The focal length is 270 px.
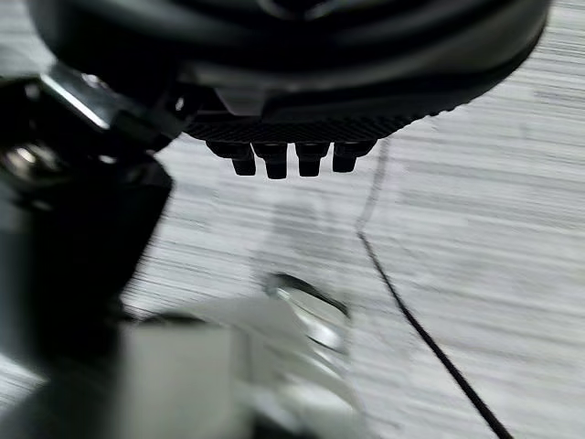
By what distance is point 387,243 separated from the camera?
0.596 m

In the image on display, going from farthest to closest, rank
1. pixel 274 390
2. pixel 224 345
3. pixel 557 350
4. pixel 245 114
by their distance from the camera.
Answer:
1. pixel 557 350
2. pixel 274 390
3. pixel 224 345
4. pixel 245 114

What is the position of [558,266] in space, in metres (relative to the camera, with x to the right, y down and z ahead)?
(0.523, 0.075, 0.536)

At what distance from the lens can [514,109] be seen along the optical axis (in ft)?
1.947

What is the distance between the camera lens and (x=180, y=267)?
0.647 m

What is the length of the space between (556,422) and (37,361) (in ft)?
2.585

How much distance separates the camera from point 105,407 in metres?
0.104

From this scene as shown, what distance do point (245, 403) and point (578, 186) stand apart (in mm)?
744

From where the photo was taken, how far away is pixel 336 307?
0.588m

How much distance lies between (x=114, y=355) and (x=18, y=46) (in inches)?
48.08

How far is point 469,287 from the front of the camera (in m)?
0.563

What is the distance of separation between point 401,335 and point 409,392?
113mm

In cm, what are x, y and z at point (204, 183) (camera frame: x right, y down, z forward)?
(-21.2, -10.9, 67.0)

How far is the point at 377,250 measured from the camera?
0.597 m

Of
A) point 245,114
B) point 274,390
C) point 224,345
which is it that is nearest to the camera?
point 245,114

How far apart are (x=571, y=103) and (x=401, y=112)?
0.807 m

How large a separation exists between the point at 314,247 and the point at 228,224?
8.18 inches

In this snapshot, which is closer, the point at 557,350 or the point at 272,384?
the point at 272,384

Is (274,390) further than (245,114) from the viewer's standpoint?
Yes

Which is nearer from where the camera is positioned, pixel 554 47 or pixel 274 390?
pixel 274 390

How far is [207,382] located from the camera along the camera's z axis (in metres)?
0.150

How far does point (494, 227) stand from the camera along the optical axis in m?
0.567

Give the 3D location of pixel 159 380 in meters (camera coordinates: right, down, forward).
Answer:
(-0.061, 0.070, 0.127)
